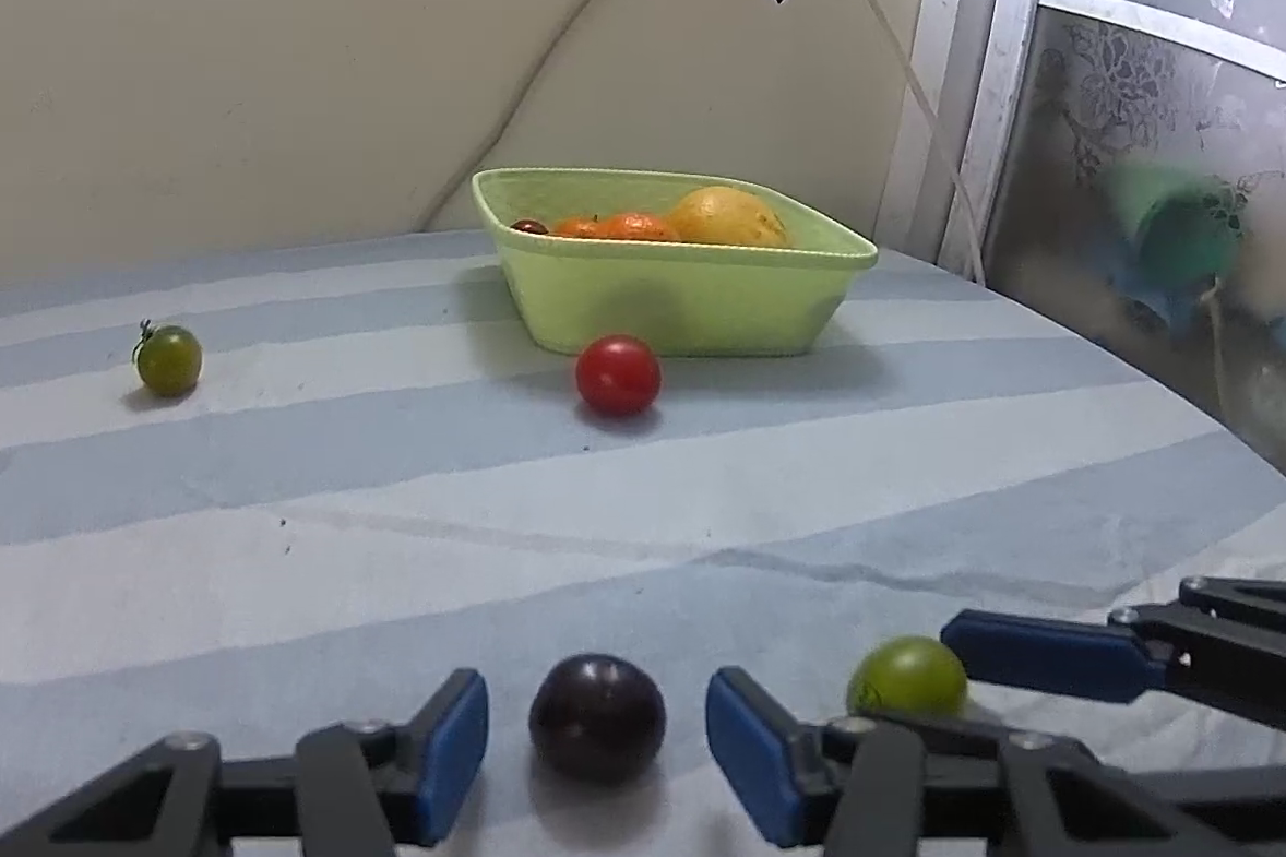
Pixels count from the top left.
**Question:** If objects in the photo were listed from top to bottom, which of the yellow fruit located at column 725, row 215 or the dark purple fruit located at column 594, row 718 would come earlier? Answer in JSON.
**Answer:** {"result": "the yellow fruit"}

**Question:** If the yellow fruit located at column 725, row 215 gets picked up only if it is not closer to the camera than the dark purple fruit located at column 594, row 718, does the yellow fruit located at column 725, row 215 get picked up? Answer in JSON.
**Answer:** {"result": "yes"}

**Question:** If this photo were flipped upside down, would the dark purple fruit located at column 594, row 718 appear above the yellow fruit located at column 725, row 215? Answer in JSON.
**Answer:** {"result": "yes"}

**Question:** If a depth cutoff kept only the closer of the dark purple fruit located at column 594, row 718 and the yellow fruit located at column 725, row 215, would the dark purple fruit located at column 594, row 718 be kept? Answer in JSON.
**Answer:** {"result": "yes"}

